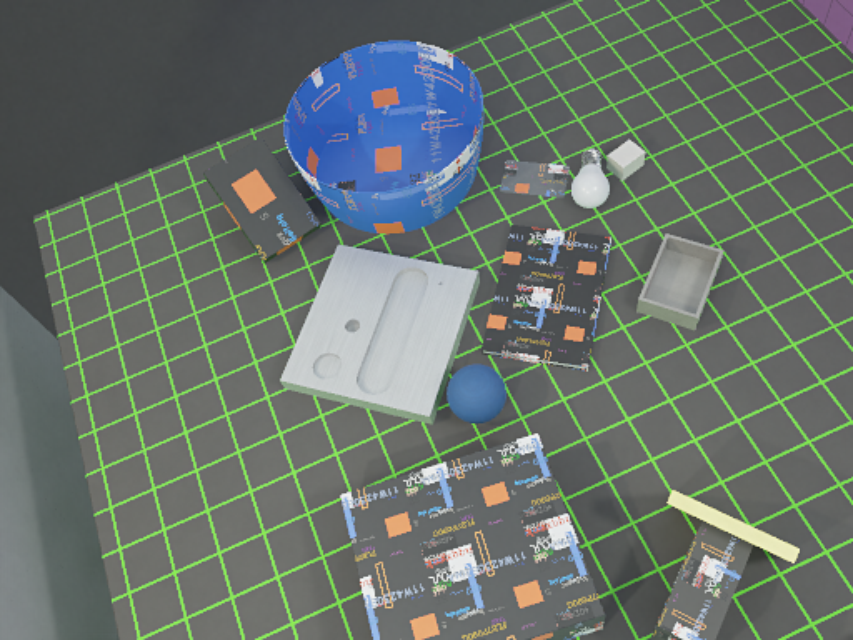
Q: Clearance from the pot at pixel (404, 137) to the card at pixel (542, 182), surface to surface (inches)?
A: 1.4 inches
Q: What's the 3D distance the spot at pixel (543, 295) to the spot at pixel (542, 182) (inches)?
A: 7.2 inches
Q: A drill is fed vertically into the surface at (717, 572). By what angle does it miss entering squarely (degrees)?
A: 0°
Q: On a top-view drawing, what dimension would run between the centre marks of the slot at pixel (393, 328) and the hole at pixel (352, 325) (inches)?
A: 2.0 inches
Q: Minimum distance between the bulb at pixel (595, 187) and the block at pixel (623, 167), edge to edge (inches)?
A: 0.3 inches
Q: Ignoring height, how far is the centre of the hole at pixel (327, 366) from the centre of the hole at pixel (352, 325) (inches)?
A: 2.4 inches
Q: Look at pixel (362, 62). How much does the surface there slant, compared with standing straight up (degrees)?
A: 6°
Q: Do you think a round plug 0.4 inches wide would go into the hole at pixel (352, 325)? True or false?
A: True
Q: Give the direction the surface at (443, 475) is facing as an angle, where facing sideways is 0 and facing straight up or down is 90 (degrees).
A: 90°
